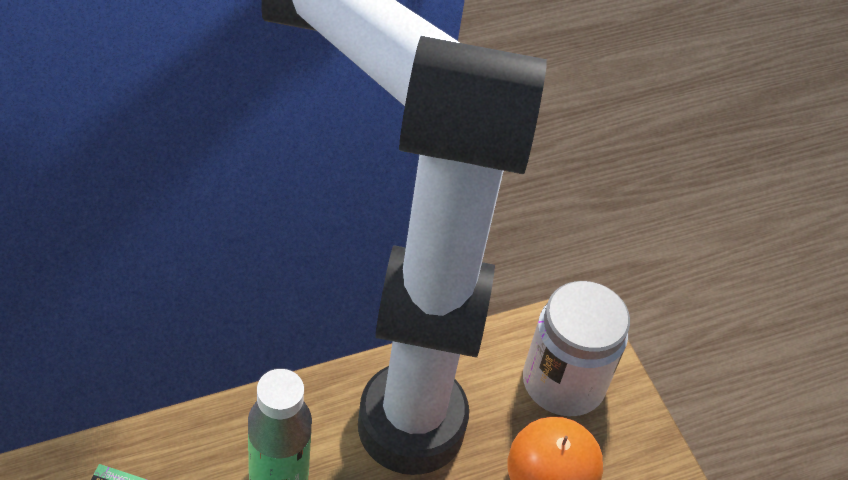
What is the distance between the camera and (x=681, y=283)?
182.0cm

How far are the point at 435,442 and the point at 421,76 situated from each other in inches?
14.01

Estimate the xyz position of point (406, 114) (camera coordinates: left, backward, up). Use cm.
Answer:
(0.9, -63.3, 6.4)

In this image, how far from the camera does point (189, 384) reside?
1.555 m

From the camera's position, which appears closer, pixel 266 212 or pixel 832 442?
pixel 266 212

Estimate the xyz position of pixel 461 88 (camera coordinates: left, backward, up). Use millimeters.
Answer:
(-19, -631, 77)

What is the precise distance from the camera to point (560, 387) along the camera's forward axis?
3.058ft

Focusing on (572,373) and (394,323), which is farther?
(572,373)

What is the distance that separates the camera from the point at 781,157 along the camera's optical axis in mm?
1994

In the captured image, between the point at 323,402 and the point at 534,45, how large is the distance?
49.34 inches

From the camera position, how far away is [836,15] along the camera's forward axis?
2219 mm

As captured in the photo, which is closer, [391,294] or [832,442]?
[391,294]

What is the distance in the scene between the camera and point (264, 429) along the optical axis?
0.815 meters

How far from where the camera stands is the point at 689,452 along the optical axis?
3.149 ft

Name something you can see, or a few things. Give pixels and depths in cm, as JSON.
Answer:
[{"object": "jar", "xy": [576, 348], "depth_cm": 89.3}]

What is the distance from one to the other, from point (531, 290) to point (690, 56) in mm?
588

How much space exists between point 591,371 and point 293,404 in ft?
0.770

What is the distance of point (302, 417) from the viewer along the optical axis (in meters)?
0.820
